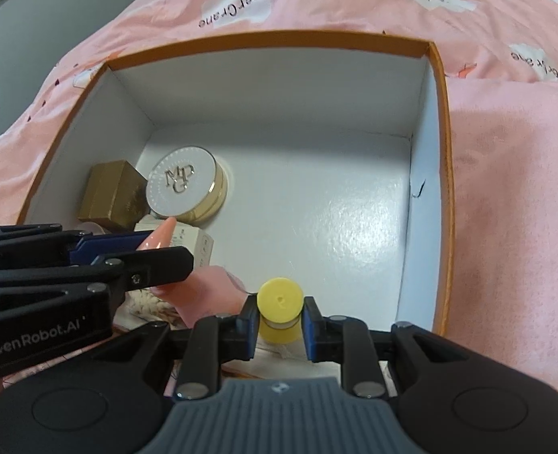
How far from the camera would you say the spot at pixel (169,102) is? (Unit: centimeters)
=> 28.6 centimeters
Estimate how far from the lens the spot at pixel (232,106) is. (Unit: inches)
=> 10.9 inches
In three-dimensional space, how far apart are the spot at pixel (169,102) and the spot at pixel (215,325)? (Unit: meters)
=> 0.271 meters
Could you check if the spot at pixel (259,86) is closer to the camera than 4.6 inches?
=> no
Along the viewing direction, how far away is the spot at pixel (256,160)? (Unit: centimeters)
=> 28.1 centimeters
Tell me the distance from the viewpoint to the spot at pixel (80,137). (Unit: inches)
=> 9.0 inches
